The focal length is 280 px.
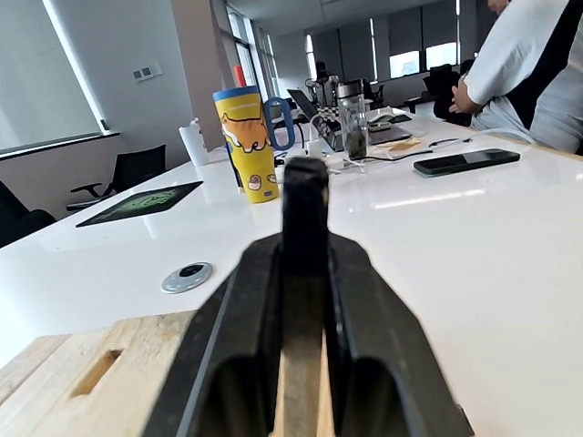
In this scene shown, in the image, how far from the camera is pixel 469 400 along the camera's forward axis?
5.43 inches

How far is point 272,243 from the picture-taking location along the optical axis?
84 millimetres

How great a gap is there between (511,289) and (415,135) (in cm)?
67.8

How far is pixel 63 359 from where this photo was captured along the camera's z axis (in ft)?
0.622

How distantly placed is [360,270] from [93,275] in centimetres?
40.4

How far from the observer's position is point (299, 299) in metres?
0.079

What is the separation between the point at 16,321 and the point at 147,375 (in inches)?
9.92

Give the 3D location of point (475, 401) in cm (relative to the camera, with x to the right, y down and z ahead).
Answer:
(8.9, 8.5, 13.7)

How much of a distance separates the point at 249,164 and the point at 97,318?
12.56 inches

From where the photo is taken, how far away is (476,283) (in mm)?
207

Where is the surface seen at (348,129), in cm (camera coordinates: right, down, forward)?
(12.2, -23.8, 64.4)

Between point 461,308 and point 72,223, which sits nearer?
point 461,308

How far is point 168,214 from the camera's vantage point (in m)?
0.542

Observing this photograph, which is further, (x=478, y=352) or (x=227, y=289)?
(x=478, y=352)

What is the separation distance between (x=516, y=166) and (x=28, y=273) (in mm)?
729

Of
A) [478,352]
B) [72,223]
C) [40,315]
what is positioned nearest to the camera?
[478,352]

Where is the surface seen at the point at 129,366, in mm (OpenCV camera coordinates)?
(-102, 83, 169)

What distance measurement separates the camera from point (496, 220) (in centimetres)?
27.8

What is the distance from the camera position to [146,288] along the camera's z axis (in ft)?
0.986

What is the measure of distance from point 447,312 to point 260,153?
0.393m

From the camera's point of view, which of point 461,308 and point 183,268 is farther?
point 183,268

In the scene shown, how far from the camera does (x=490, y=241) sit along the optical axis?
0.818ft

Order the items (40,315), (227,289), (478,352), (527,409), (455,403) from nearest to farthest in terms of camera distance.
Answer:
(455,403), (227,289), (527,409), (478,352), (40,315)
